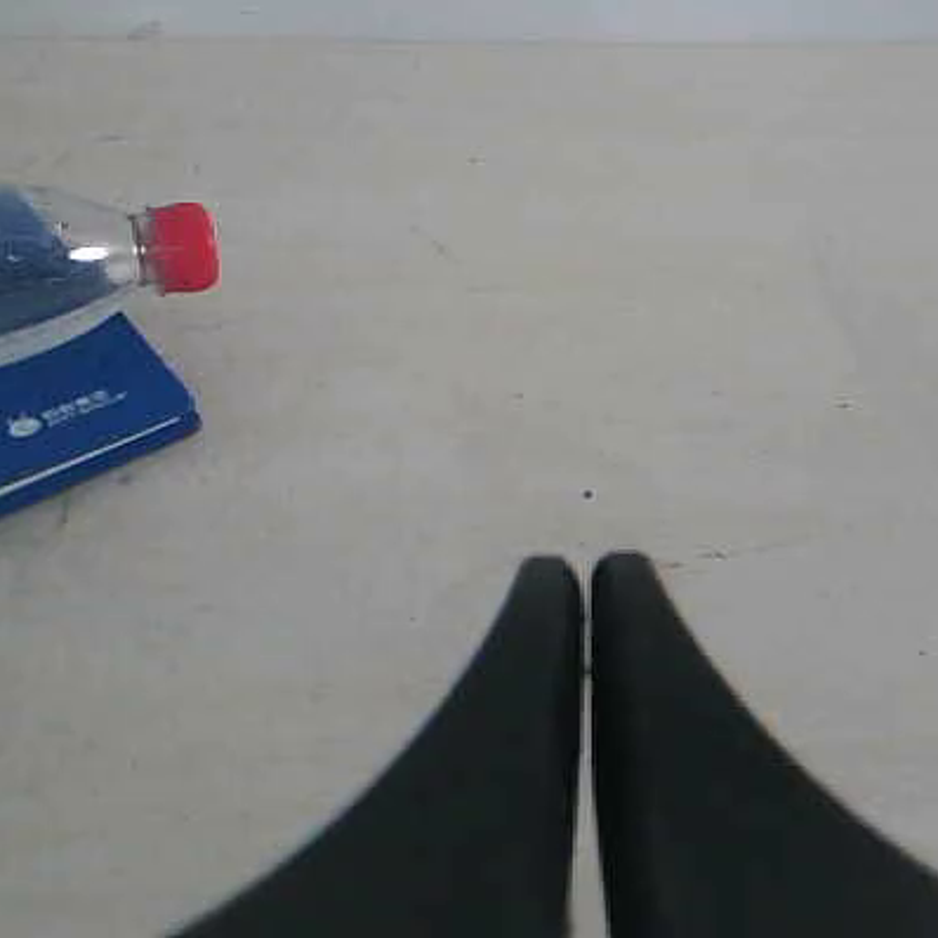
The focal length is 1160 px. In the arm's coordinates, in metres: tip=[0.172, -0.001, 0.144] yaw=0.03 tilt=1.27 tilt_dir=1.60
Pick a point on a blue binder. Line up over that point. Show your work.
Blue binder: pixel (10, 439)
Going straight down, the gripper lands: below the picture
Gap right in the picture ≈ -0.181 m
Gap up in the picture ≈ 0.198 m
Picture right, in the arm's axes = (cos(yaw), sin(yaw)) = (cos(0.03), sin(0.03)) = (1.000, 0.030)
Picture up, in the arm's axes = (-sin(yaw), cos(yaw)) = (-0.030, 1.000)
Move = gap right * picture right + gap up * picture up = -0.181 * (1.000, 0.030) + 0.198 * (-0.030, 1.000) = (-0.187, 0.193) m
Target = tip + move = (0.172, -0.001) + (-0.187, 0.193) = (-0.015, 0.192) m
Length of the move = sqrt((-0.187)^2 + 0.193^2) = 0.269 m
Lined up before the move (within 0.02 m)? 0.269 >= 0.02, so no
